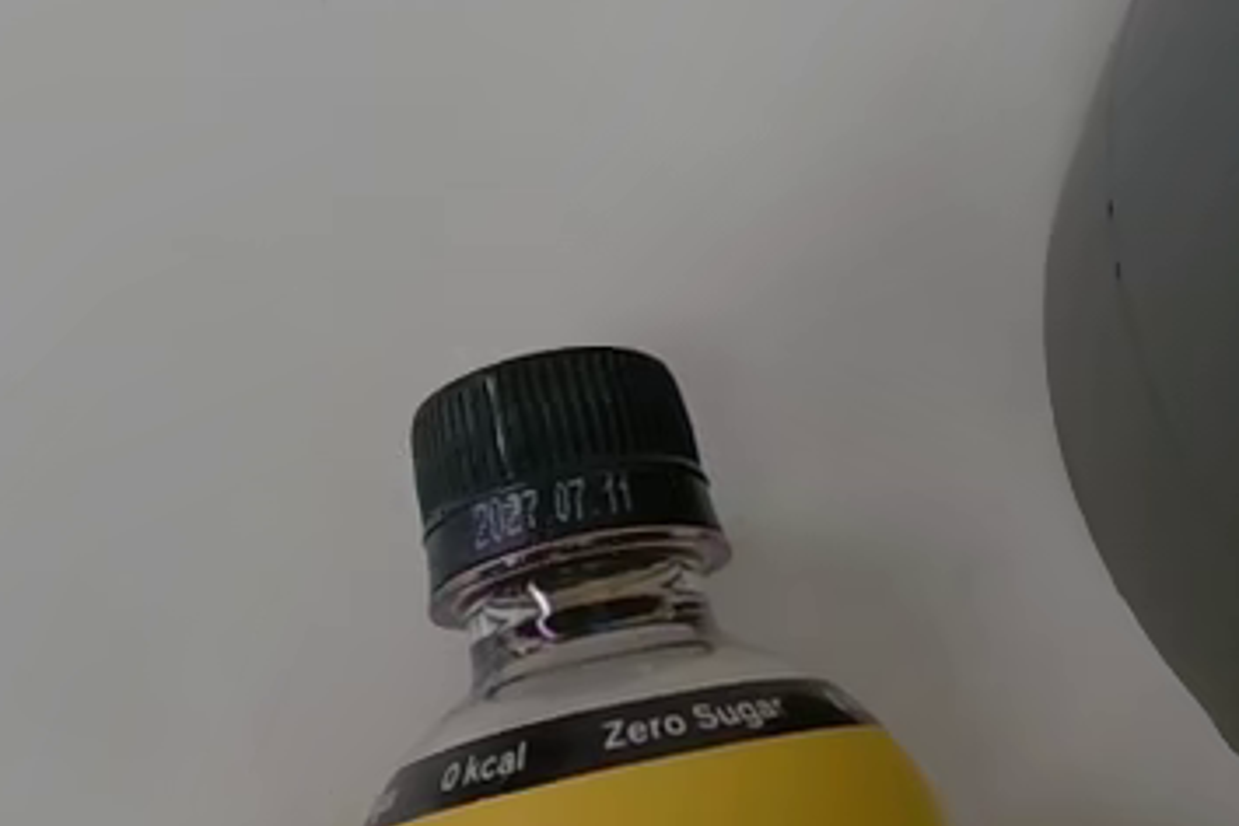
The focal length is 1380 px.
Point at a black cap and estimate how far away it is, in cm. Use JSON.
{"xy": [533, 449], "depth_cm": 13.5}
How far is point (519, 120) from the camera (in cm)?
19.5
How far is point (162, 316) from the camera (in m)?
0.185
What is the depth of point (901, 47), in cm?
20.3
